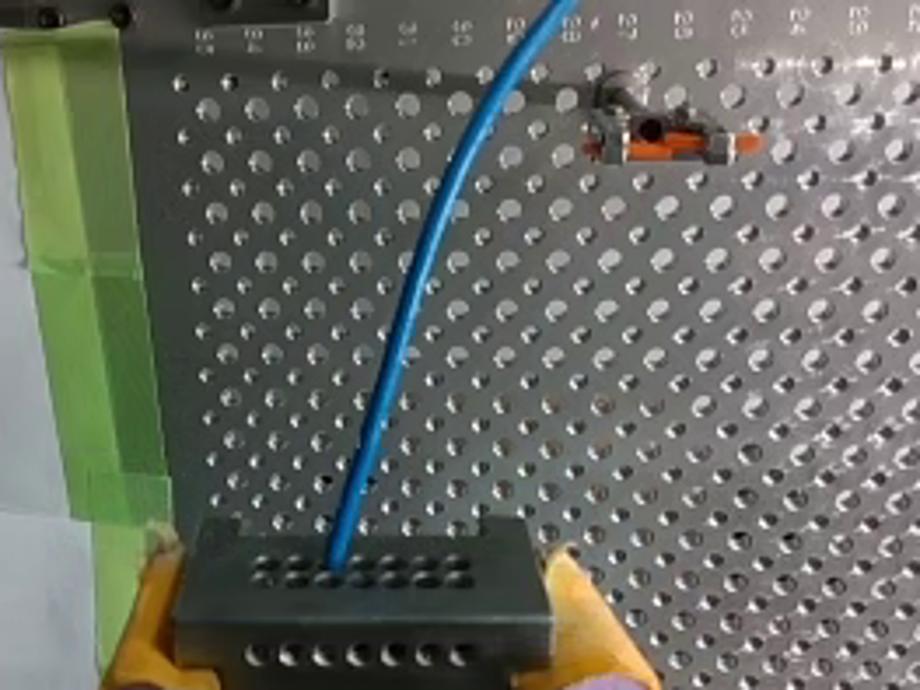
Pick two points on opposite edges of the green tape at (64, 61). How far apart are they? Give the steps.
Real size ≈ 4.7 cm
Edges: (48, 347), (148, 333)
Size in the image = √((148 − 48)² + (347 − 333)²) = 101 px
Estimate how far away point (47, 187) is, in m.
0.443
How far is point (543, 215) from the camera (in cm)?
41.5
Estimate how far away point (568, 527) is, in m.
0.464
